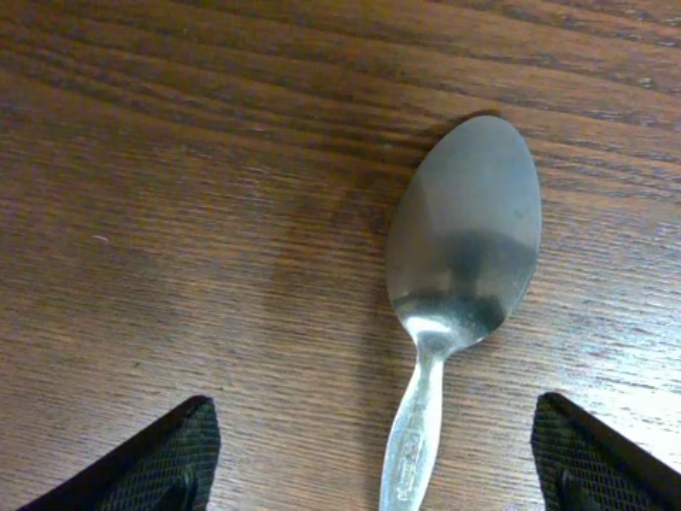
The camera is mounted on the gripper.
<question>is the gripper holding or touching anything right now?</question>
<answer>No, nothing between the fingers.</answer>
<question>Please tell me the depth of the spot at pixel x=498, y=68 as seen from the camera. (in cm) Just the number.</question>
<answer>8.6</answer>
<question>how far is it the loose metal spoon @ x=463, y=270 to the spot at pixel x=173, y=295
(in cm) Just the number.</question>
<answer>6.7</answer>
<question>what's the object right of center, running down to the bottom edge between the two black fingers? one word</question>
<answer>Spoon</answer>
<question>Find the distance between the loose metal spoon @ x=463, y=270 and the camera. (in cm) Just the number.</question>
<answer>8.8</answer>
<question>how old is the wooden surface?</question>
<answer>Can't tell its age from a photo.</answer>
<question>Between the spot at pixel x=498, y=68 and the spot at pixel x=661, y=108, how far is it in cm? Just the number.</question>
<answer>3.3</answer>
